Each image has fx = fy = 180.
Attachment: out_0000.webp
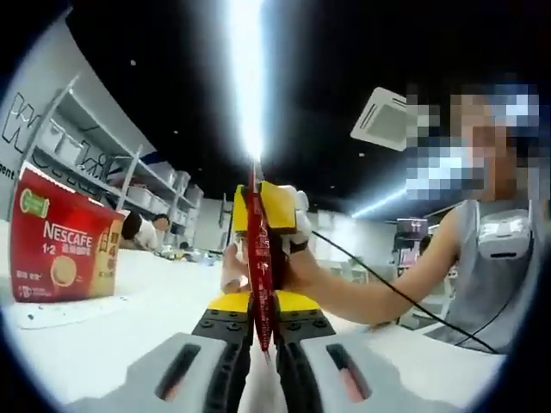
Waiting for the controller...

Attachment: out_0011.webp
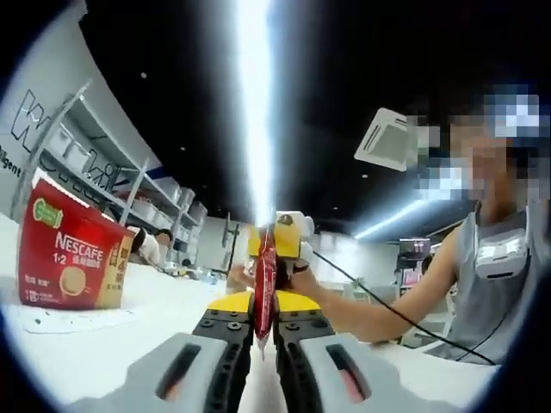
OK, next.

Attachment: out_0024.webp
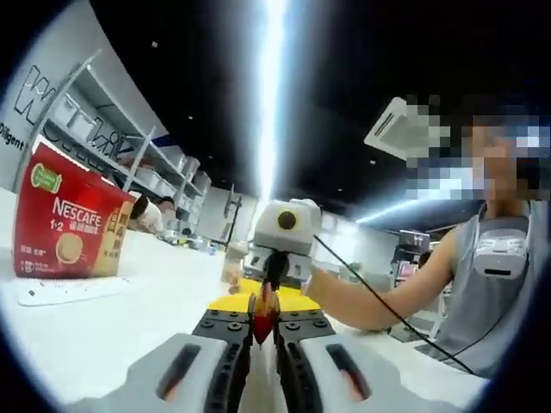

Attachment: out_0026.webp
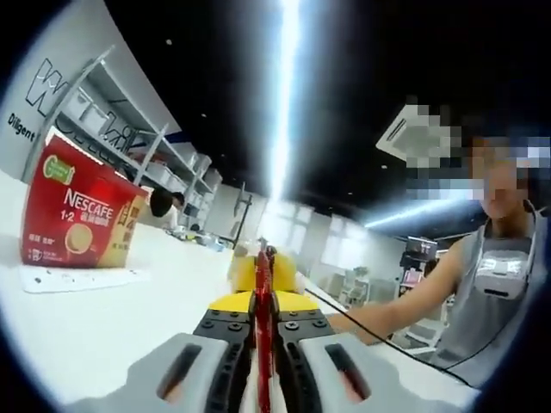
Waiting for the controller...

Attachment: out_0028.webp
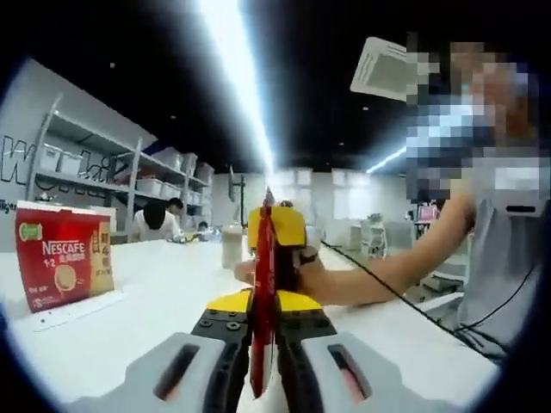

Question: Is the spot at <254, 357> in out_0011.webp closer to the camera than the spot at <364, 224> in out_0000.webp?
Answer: Yes.

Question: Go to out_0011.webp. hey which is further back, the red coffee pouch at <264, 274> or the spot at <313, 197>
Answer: The spot at <313, 197>.

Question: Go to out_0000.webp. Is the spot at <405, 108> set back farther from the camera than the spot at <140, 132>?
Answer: No.

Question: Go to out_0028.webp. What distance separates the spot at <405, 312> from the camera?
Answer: 0.21m.

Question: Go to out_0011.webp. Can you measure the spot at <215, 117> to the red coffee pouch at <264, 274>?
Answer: 2.43m.

